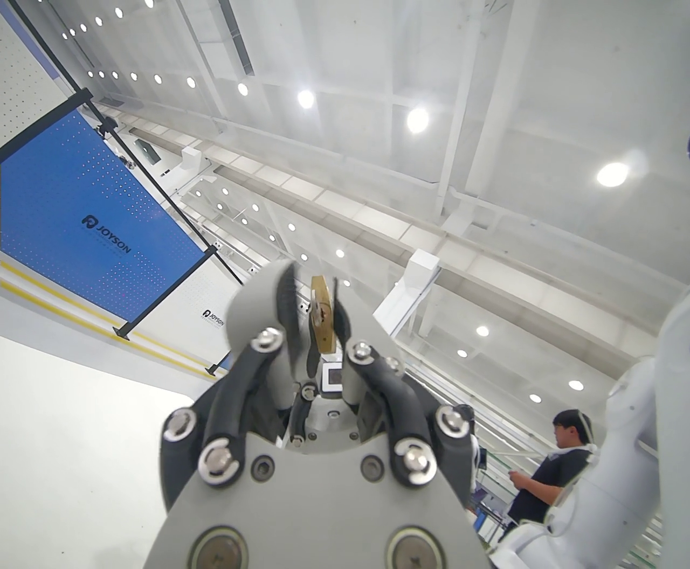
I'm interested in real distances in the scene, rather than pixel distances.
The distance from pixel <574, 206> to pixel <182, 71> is 1092 centimeters.
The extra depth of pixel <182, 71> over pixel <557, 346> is 187 centimeters.
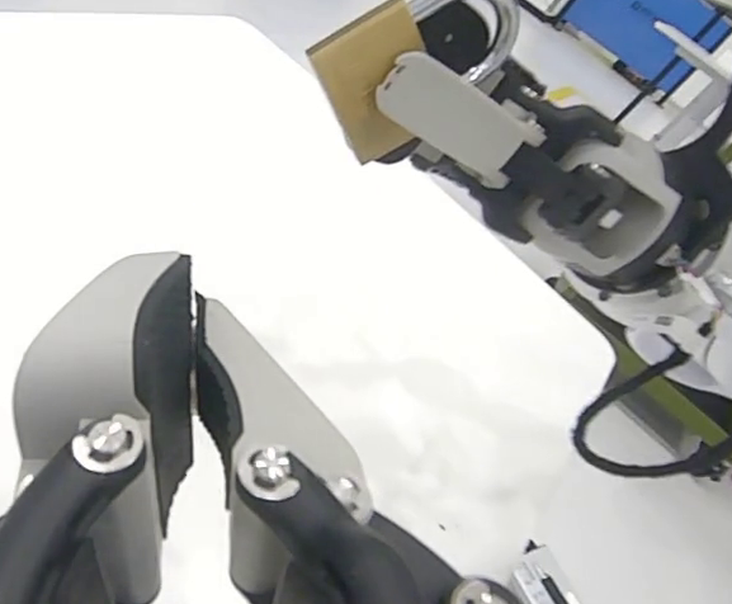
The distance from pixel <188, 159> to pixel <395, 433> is 27 centimeters.
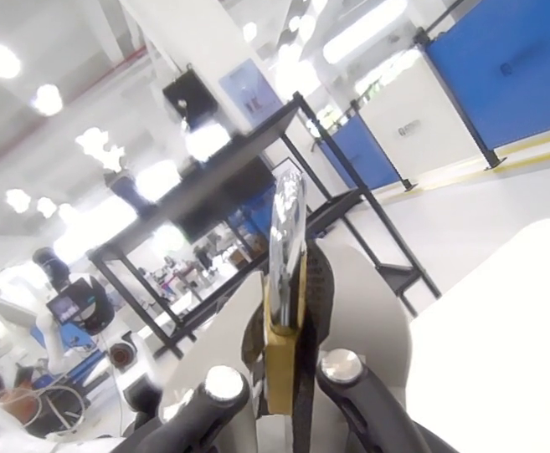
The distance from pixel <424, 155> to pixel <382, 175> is 86 centimeters.
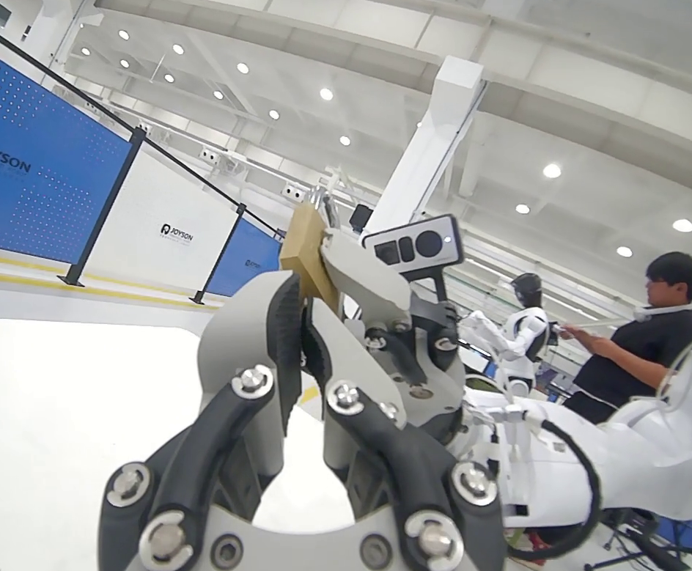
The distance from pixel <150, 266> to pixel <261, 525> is 292 centimeters.
